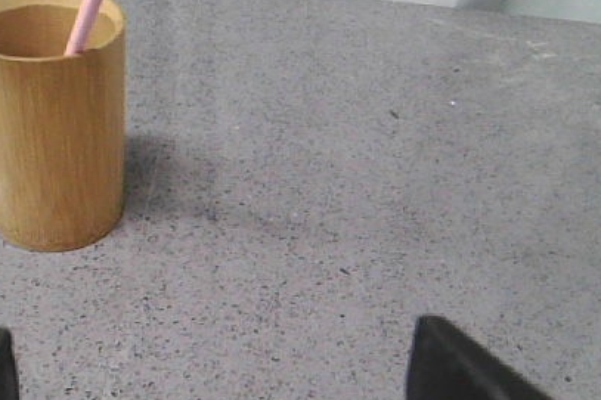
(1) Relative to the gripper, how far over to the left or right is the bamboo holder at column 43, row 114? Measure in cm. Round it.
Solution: Left by 8 cm
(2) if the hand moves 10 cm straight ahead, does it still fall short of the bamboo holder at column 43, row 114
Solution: Yes
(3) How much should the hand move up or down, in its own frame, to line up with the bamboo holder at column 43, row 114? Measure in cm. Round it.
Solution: Down by 2 cm
